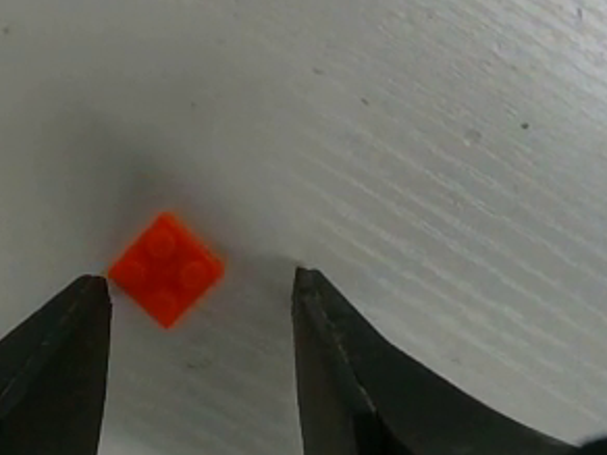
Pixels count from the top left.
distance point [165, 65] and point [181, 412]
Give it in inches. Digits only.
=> 2.6
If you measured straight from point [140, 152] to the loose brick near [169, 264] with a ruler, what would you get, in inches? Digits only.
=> 0.8
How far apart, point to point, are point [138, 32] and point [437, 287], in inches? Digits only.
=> 2.8
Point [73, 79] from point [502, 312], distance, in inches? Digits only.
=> 3.5
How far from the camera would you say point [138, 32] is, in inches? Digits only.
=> 5.6
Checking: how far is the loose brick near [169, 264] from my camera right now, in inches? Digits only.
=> 6.0
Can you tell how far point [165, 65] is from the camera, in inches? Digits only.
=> 5.7
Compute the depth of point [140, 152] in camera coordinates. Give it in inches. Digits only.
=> 5.8
